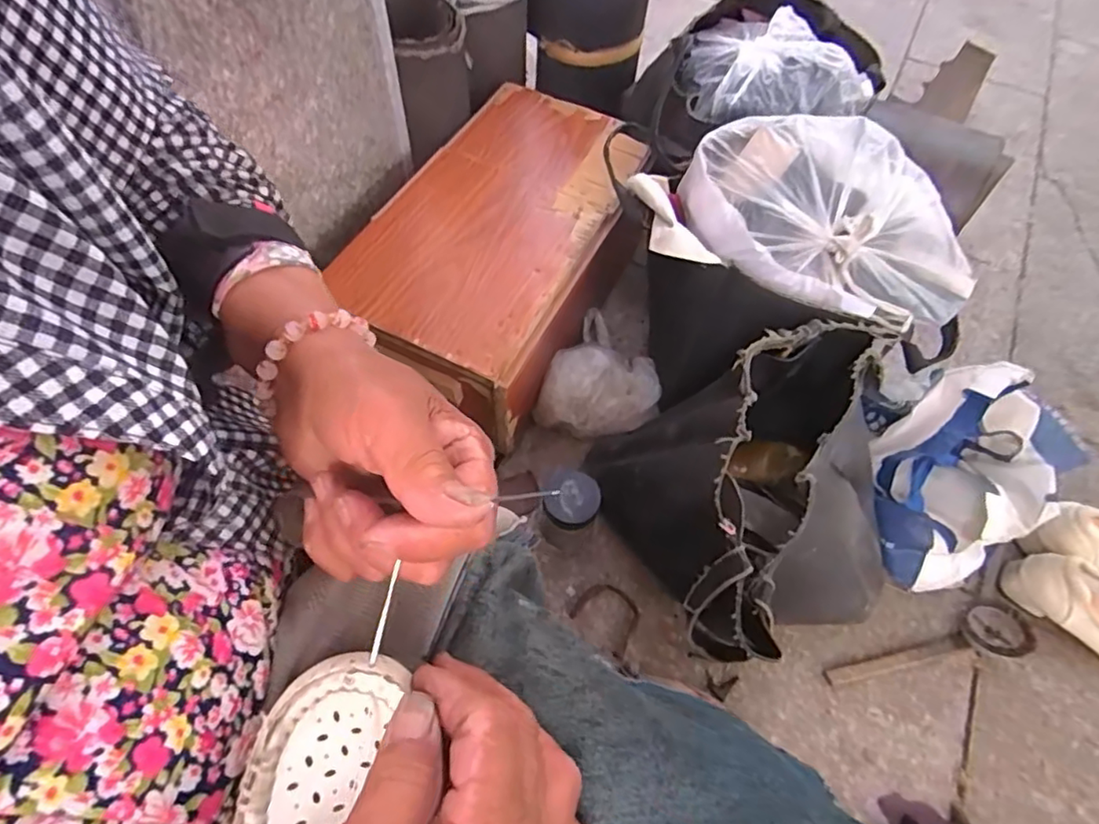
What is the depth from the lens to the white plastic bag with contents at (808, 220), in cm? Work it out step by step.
Edge pixels: (680, 184), (975, 282)
Physical size across the view ≈ 32.8 cm
Size in the image = √((975 - 680)² + (282 - 184)²) = 311 px
Focal length ≈ 600 px
Depth = focal length · physical size / size in the image = 600 · 32.8 / 311 = 63.3 cm
